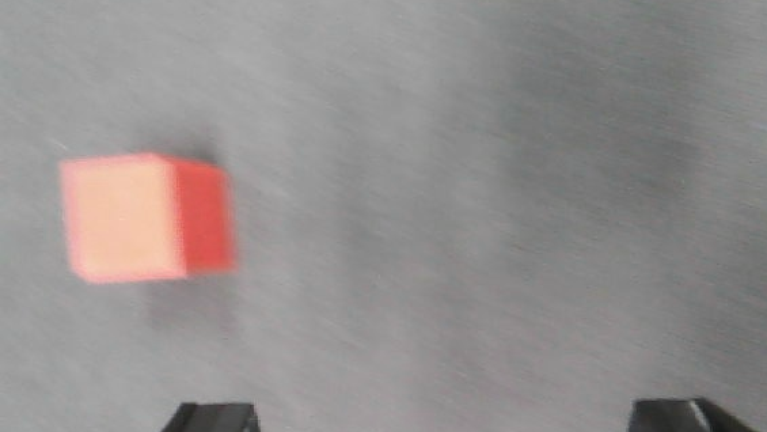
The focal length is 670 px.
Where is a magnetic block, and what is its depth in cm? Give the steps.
Location: (145, 216)
Endpoints: (142, 153), (153, 279)
Size in pixels = √((153 - 142)² + (279 - 153)²) = 126 px
Real size ≈ 3.8 cm
Distance from the camera = focal length × real size / size in pixels = 670 × 3.8 / 126 = 20.2 cm
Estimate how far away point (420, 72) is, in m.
0.221
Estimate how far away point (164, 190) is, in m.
0.199
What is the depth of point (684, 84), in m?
0.206
